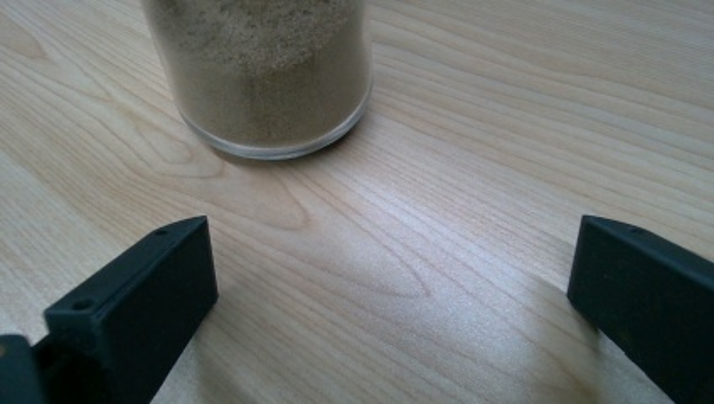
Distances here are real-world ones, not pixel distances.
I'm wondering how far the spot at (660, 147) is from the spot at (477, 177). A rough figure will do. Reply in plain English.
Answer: Around 10 centimeters.
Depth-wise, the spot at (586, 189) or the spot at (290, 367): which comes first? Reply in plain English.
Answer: the spot at (290, 367)
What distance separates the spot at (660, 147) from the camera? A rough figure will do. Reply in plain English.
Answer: It's 19 centimeters away.
